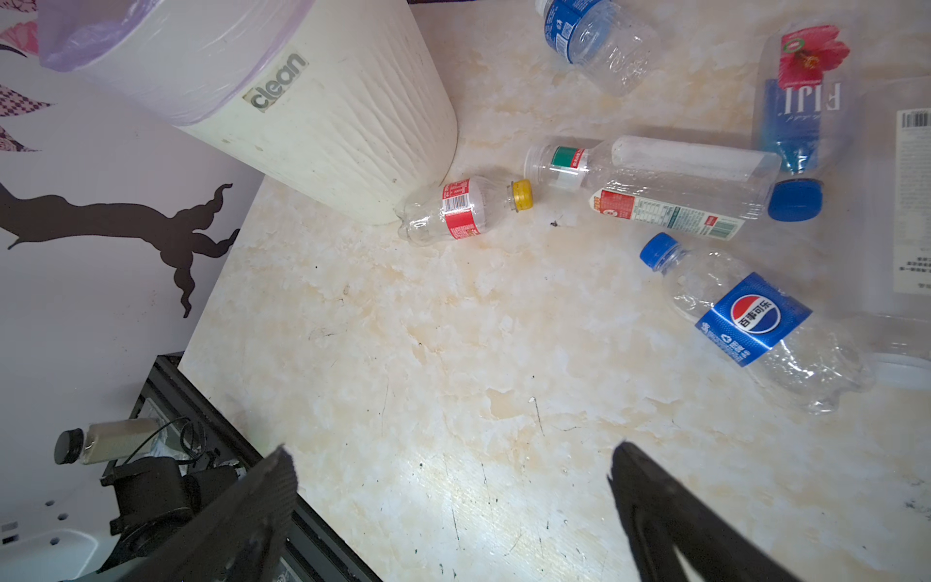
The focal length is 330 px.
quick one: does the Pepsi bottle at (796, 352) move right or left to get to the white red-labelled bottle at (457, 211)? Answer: left
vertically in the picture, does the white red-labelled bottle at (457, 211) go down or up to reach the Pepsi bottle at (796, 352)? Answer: down
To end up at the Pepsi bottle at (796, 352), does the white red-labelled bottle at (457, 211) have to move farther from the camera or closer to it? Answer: closer
